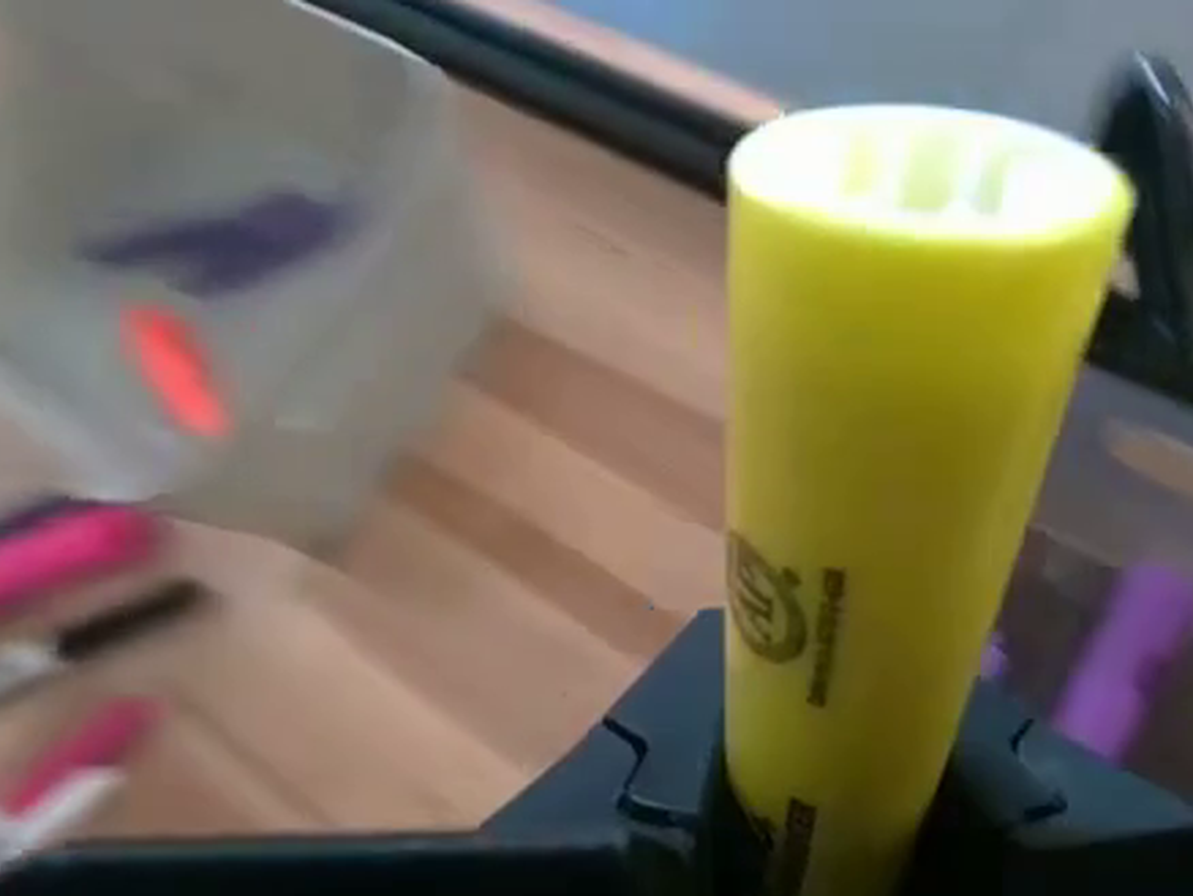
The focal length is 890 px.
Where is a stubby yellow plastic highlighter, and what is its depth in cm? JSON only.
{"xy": [894, 518], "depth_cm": 4.9}
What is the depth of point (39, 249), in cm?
32.2
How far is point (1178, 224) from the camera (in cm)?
22.7
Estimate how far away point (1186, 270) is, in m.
0.226
